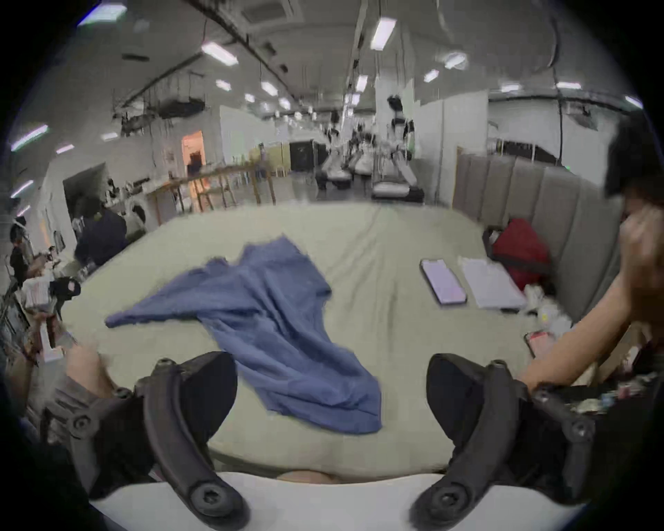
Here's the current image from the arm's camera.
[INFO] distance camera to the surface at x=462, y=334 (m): 0.319
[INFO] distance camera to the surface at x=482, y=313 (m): 0.356
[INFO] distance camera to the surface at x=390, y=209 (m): 1.025
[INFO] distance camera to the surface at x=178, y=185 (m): 1.701
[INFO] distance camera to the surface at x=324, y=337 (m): 0.332
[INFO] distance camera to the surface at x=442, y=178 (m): 2.712
